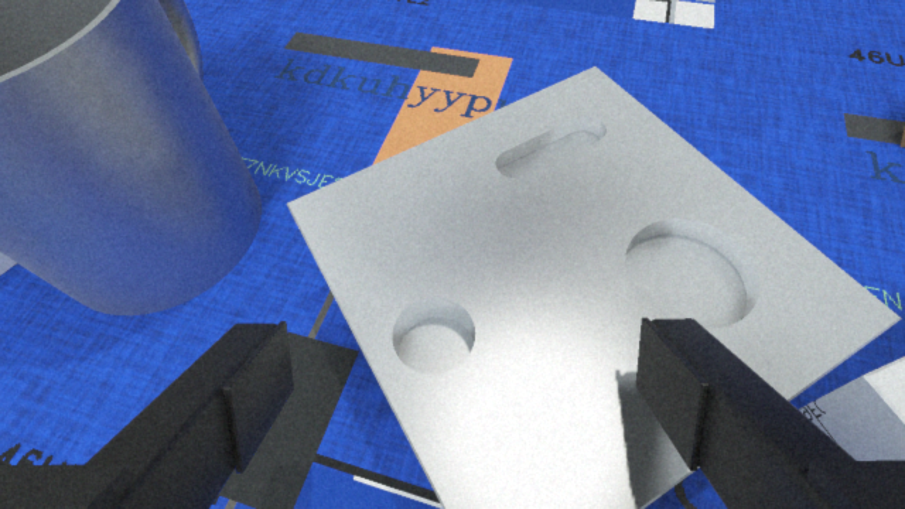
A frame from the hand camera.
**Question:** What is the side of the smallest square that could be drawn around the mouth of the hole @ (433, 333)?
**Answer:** 2.2cm

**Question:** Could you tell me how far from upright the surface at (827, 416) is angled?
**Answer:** 0 degrees

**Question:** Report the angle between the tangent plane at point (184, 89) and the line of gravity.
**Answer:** 1 degree

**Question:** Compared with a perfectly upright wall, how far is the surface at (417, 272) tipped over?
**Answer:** 90 degrees

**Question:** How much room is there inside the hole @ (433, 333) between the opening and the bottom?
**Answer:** 1.2cm

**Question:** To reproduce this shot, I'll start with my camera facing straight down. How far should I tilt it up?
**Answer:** 33 degrees

